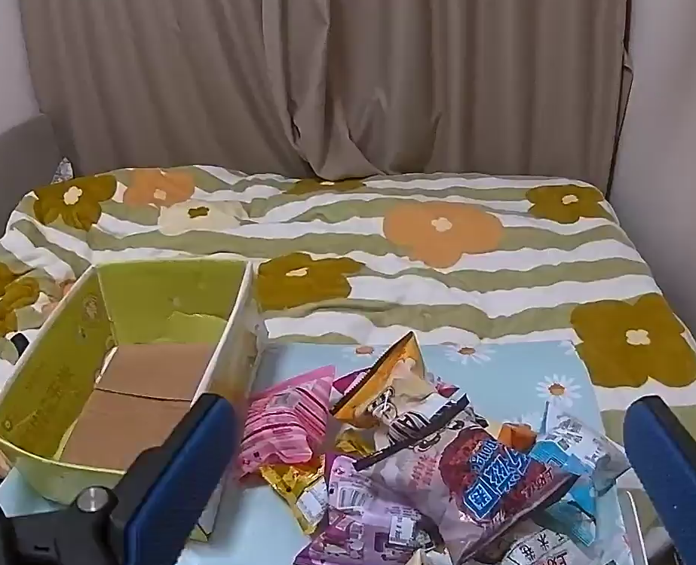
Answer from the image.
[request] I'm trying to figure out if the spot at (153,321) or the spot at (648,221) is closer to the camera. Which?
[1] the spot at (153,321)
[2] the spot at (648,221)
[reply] 1
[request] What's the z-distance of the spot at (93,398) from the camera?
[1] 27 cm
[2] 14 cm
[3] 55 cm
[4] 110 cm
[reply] 3
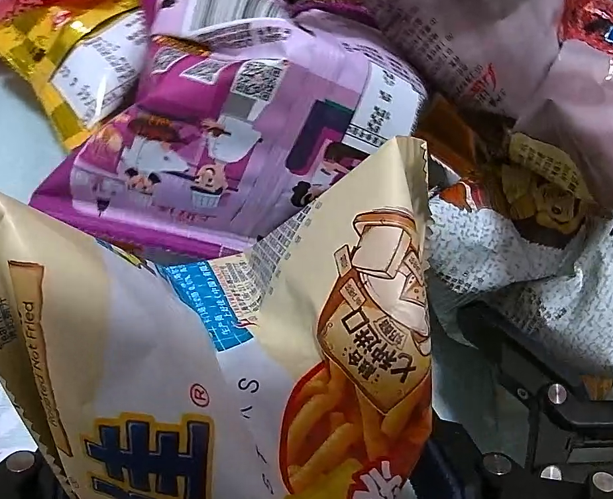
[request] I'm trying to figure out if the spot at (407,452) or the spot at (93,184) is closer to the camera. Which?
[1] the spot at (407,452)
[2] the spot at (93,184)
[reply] 1
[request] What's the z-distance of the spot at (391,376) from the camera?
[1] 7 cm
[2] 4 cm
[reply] 1
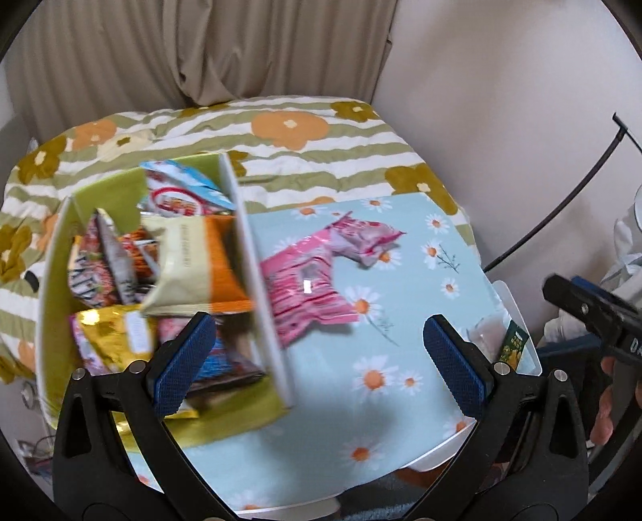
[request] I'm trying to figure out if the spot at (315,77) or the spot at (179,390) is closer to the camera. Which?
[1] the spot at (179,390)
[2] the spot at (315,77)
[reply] 1
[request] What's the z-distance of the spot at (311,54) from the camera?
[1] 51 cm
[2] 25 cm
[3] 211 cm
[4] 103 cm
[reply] 4
